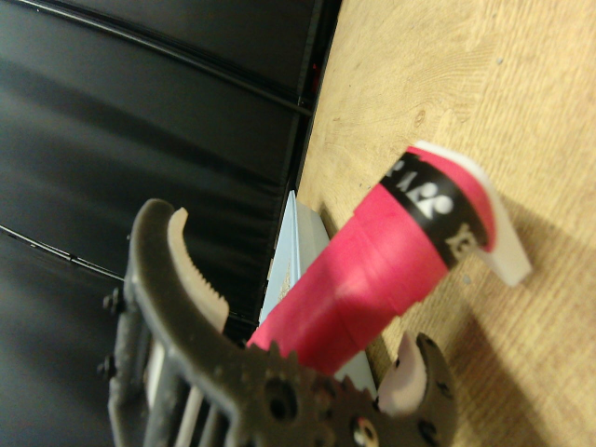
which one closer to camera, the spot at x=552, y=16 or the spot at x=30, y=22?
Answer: I'd say the spot at x=552, y=16.
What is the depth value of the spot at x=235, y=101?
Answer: Close to 62.3 cm.
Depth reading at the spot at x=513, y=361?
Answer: The spot at x=513, y=361 sits about 7.0 cm away.
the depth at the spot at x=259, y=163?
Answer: Depth: 65.3 cm.
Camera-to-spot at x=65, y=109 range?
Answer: Close to 61.3 cm.
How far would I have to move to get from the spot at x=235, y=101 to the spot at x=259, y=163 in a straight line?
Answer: Best guess: 14.9 cm.
